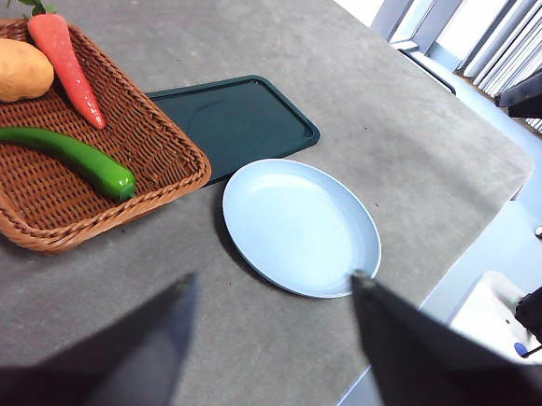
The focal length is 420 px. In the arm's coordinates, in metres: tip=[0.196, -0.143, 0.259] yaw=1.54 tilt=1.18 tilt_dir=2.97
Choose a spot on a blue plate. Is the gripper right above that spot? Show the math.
Blue plate: pixel (302, 228)
Where the gripper would land: below the image
Gap right in the image ≈ 0.118 m
Gap up in the image ≈ 0.268 m
Image right, in the arm's axes = (cos(yaw), sin(yaw)) = (cos(1.54), sin(1.54)) = (0.031, 1.000)
Image up, in the arm's axes = (-sin(yaw), cos(yaw)) = (-1.000, 0.031)
Move = gap right * image right + gap up * image up = 0.118 * (0.031, 1.000) + 0.268 * (-1.000, 0.031) = (-0.264, 0.126) m
Goal = tip + move = (0.196, -0.143) + (-0.264, 0.126) = (-0.068, -0.017) m
Distance to move = sqrt((-0.264)^2 + 0.126^2) = 0.293 m
Lined up (within 0.02 m)? 0.293 >= 0.02, so no
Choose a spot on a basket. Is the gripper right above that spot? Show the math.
Basket: pixel (170, 144)
Where the gripper would land: below the image
Gap right in the image ≈ -0.054 m
Gap up in the image ≈ 0.290 m
Image right, in the arm's axes = (cos(yaw), sin(yaw)) = (cos(1.54), sin(1.54)) = (0.031, 1.000)
Image up, in the arm's axes = (-sin(yaw), cos(yaw)) = (-1.000, 0.031)
Move = gap right * image right + gap up * image up = -0.054 * (0.031, 1.000) + 0.290 * (-1.000, 0.031) = (-0.292, -0.045) m
Goal = tip + move = (0.196, -0.143) + (-0.292, -0.045) = (-0.096, -0.188) m
Distance to move = sqrt((-0.292)^2 + (-0.045)^2) = 0.295 m
Lined up (within 0.02 m)? 0.295 >= 0.02, so no
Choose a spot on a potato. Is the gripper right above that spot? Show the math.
Potato: pixel (6, 67)
Where the gripper would land: below the image
Gap right in the image ≈ -0.225 m
Gap up in the image ≈ 0.317 m
Image right, in the arm's axes = (cos(yaw), sin(yaw)) = (cos(1.54), sin(1.54)) = (0.031, 1.000)
Image up, in the arm's axes = (-sin(yaw), cos(yaw)) = (-1.000, 0.031)
Move = gap right * image right + gap up * image up = -0.225 * (0.031, 1.000) + 0.317 * (-1.000, 0.031) = (-0.324, -0.215) m
Goal = tip + move = (0.196, -0.143) + (-0.324, -0.215) = (-0.128, -0.358) m
Distance to move = sqrt((-0.324)^2 + (-0.215)^2) = 0.389 m
Lined up (within 0.02 m)? 0.389 >= 0.02, so no
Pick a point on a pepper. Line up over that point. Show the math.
Pepper: pixel (58, 151)
Where the gripper would land: below the image
Gap right in the image ≈ -0.152 m
Gap up in the image ≈ 0.249 m
Image right, in the arm's axes = (cos(yaw), sin(yaw)) = (cos(1.54), sin(1.54)) = (0.031, 1.000)
Image up, in the arm's axes = (-sin(yaw), cos(yaw)) = (-1.000, 0.031)
Move = gap right * image right + gap up * image up = -0.152 * (0.031, 1.000) + 0.249 * (-1.000, 0.031) = (-0.254, -0.144) m
Goal = tip + move = (0.196, -0.143) + (-0.254, -0.144) = (-0.058, -0.287) m
Distance to move = sqrt((-0.254)^2 + (-0.144)^2) = 0.292 m
Lined up already (within 0.02 m)? 0.292 >= 0.02, so no
